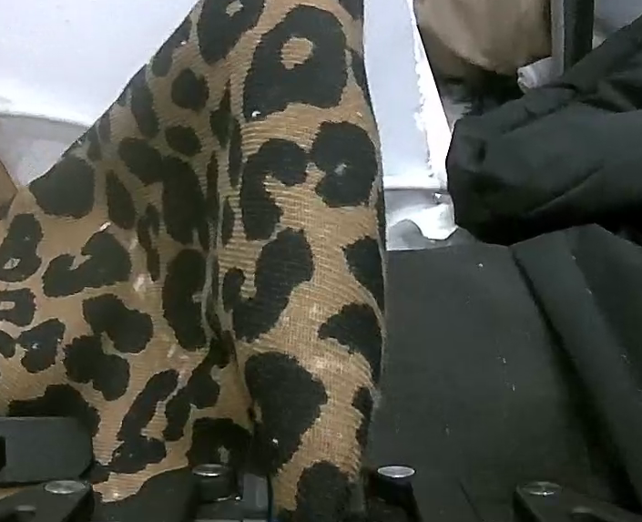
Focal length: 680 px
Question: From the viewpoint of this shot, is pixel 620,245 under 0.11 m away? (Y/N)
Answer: N

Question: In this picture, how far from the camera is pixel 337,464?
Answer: 0.099 m

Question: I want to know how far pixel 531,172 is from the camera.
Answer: 0.298 m

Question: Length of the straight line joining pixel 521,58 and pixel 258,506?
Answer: 0.479 m

